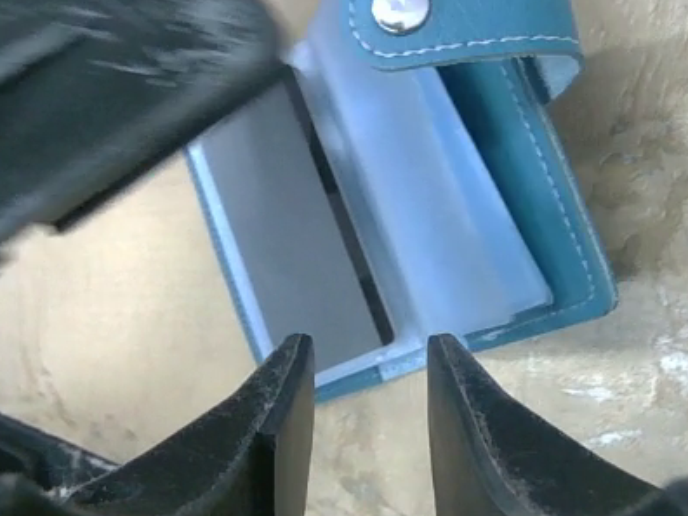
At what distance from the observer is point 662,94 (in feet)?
0.51

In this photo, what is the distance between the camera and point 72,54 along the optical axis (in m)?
0.13

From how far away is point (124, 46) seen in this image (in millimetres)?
134

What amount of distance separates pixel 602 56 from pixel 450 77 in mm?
33

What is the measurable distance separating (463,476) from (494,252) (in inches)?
3.05

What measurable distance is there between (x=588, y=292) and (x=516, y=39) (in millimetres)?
53

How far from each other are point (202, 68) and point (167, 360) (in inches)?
8.08

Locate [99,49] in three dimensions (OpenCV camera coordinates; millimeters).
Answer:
(-42, -36, 133)

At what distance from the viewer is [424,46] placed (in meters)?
0.13

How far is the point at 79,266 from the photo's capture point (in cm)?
36.3

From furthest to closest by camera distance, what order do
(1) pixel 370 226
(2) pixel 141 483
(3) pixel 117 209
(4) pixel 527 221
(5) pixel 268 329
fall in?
(3) pixel 117 209, (5) pixel 268 329, (1) pixel 370 226, (4) pixel 527 221, (2) pixel 141 483

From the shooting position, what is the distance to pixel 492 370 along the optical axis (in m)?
0.20

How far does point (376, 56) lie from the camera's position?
0.13m

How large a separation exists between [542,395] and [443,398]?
0.08 m

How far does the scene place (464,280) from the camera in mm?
171

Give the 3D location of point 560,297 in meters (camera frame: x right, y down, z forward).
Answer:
(0.045, 0.008, 0.155)

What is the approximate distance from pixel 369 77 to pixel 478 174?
41mm

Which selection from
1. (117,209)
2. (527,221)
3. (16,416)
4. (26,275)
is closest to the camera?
(527,221)

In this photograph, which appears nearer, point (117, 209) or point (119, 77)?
point (119, 77)

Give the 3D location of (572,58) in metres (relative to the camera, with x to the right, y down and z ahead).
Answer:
(0.043, -0.037, 0.140)

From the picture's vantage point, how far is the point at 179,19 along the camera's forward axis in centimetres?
13.4

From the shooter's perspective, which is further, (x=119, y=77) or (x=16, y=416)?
(x=16, y=416)

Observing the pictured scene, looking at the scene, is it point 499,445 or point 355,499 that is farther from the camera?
point 355,499
